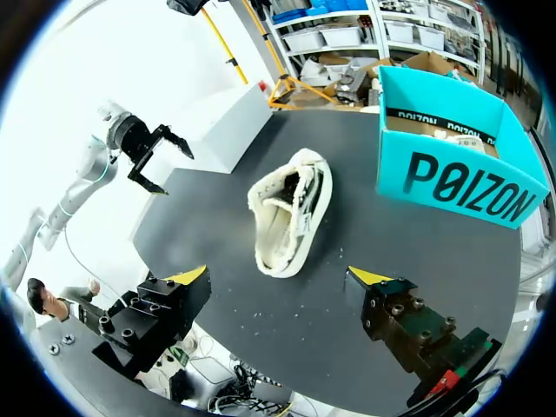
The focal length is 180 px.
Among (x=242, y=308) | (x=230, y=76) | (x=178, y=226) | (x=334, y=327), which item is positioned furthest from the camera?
(x=230, y=76)

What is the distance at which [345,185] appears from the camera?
1.169 ft

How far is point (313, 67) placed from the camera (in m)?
1.907

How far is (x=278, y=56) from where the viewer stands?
171.3 cm

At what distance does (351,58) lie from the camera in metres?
1.630

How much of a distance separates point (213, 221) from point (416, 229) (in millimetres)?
449

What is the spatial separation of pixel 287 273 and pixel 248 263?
9.4 centimetres

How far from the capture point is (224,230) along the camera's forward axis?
0.414 meters

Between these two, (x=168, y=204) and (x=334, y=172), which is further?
(x=168, y=204)

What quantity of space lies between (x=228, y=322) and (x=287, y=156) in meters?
0.410

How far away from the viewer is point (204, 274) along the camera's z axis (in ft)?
0.323

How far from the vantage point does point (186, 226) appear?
0.477 meters

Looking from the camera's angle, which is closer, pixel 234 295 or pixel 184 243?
pixel 234 295

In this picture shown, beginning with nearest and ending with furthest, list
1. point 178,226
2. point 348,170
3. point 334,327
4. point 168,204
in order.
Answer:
point 334,327, point 348,170, point 178,226, point 168,204

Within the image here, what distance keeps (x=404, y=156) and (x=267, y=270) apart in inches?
10.62

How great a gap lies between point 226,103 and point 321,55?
221.4cm

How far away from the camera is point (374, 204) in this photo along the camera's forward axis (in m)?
0.312

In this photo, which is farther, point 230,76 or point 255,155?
point 230,76

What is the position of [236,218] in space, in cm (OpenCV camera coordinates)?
(-9.9, 2.7, 41.9)

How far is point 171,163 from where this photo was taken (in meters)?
0.678

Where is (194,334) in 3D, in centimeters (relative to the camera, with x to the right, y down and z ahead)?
(-62.3, 93.8, 99.6)

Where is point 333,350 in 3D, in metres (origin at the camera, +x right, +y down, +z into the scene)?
(0.084, 0.224, 0.212)

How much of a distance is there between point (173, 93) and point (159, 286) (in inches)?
70.73
